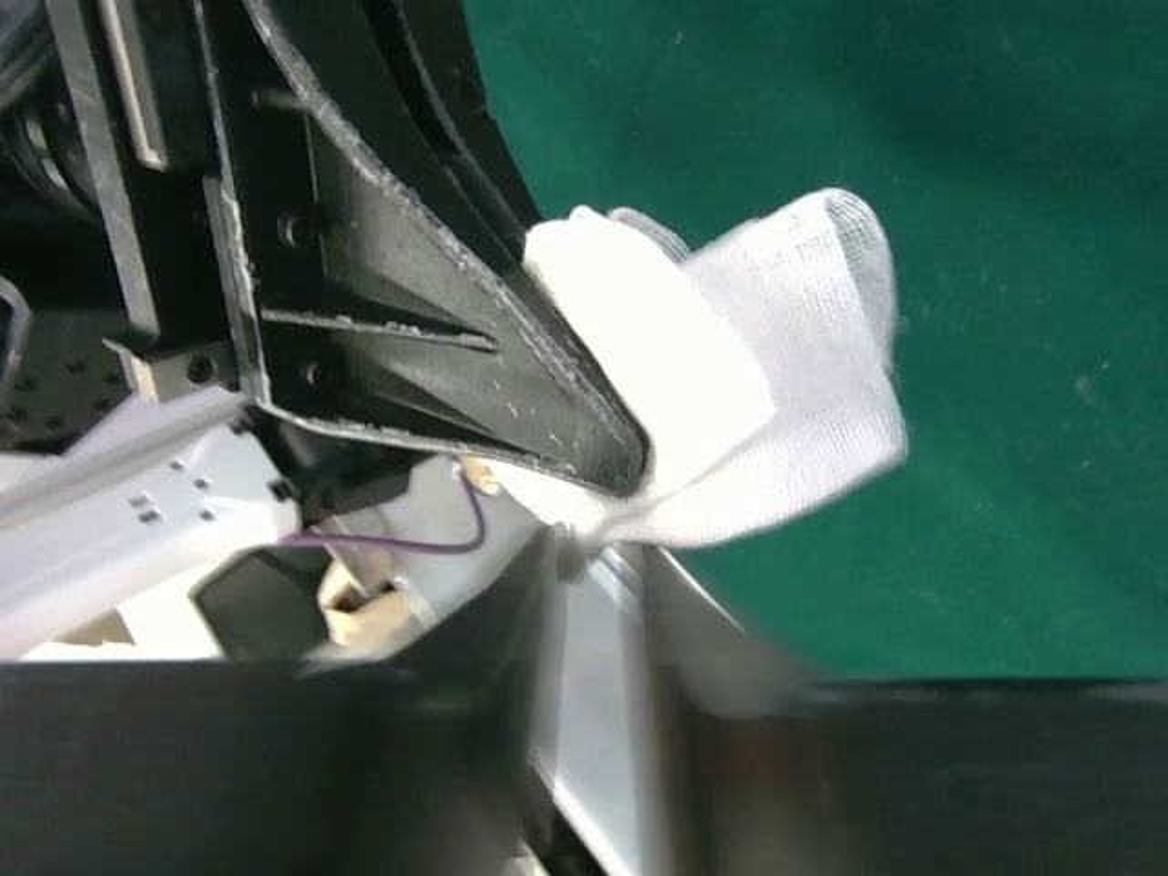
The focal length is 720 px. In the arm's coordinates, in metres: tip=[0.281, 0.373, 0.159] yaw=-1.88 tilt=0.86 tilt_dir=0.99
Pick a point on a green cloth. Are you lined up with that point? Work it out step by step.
Green cloth: at (999, 126)
Spot straight below the gripper: (934, 318)
Error right in the picture ≈ 0.002 m
Error up in the picture ≈ 0.057 m
Picture right, in the arm's axes = (cos(yaw), sin(yaw)) = (cos(-1.88), sin(-1.88)) = (-0.304, -0.953)
Picture up, in the arm's axes = (-sin(yaw), cos(yaw)) = (0.953, -0.304)
Move = error right * picture right + error up * picture up = 0.002 * (-0.304, -0.953) + 0.057 * (0.953, -0.304) = (0.054, -0.019) m
Goal = tip + move = (0.281, 0.373) + (0.054, -0.019) = (0.335, 0.354) m
Distance to move = sqrt(0.054^2 + (-0.019)^2) = 0.057 m
Lined up (within 0.02 m)? 0.057 >= 0.02, so no
